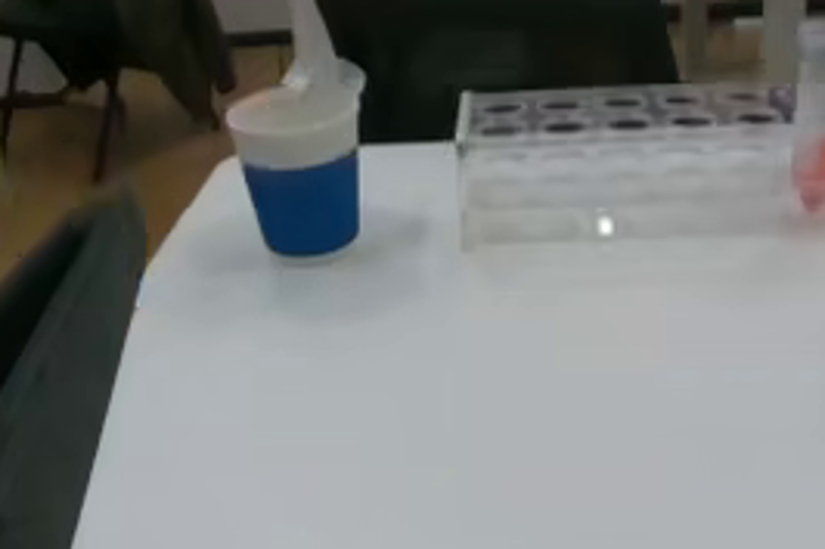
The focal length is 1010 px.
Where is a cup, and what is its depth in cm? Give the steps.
Location: (293, 125)
Endpoints: (289, 82), (341, 251)
Size in pixels = √((341 - 289)² + (251 - 82)²) = 177 px
Physical size ≈ 11.3 cm
Distance from the camera = focal length · physical size / size in pixels = 1010 · 11.3 / 177 = 64.5 cm
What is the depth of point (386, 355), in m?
0.516
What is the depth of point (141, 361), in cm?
52.9
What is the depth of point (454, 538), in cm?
40.3
